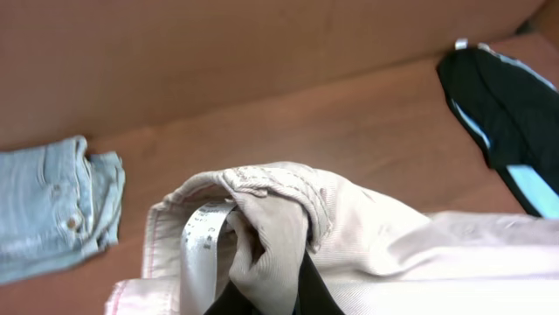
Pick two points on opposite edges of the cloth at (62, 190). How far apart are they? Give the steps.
Actual span ≈ 24.3 cm
Endpoints: (62, 141), (62, 268)
Span in the image = 268 − 141 = 127 px
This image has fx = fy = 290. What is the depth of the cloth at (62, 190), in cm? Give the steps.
Distance from the camera = focal length × actual span / span in the image = 290 × 24.3 / 127 = 55.5 cm
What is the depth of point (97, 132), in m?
0.621
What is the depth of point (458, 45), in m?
0.769
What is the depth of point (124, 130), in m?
0.644
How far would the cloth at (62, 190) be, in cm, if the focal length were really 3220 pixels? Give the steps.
Distance from the camera = focal length × actual span / span in the image = 3220 × 24.3 / 127 = 616.1 cm
